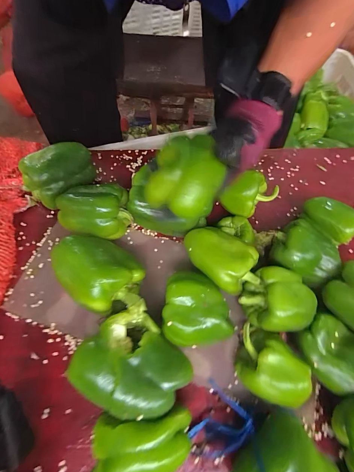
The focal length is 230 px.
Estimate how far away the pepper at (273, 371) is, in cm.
28.4
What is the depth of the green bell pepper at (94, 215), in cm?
35.5
